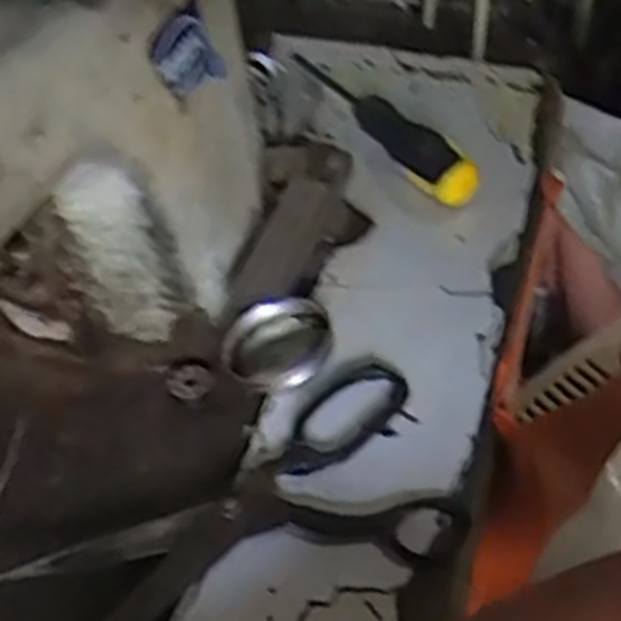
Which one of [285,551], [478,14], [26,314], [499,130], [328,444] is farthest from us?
[478,14]

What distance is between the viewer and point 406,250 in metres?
0.52

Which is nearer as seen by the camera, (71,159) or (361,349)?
(71,159)

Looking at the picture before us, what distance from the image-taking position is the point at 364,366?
0.45 metres

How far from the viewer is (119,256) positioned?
0.41m

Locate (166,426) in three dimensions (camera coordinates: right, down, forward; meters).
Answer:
(-0.066, 0.053, 0.449)

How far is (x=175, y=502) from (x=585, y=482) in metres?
0.26

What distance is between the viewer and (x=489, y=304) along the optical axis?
492 mm

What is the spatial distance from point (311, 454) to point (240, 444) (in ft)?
0.12

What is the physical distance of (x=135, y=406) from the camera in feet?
1.51

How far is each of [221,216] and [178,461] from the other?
11.3 cm

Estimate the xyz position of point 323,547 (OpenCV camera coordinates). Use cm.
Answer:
(0.5, 9.6, 39.5)

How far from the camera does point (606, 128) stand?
4.077ft

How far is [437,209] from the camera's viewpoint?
546 millimetres

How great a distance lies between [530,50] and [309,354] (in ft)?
6.01

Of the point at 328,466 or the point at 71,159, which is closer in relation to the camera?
the point at 71,159

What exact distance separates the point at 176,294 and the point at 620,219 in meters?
0.85

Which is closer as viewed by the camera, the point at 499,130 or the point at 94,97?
the point at 94,97

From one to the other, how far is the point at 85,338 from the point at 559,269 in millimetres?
295

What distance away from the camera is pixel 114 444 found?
445 mm

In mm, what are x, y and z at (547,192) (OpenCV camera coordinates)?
(148, -73, 590)

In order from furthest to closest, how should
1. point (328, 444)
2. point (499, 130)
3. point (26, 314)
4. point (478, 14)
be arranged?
point (478, 14) → point (499, 130) → point (26, 314) → point (328, 444)

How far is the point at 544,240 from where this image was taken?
59.0 cm
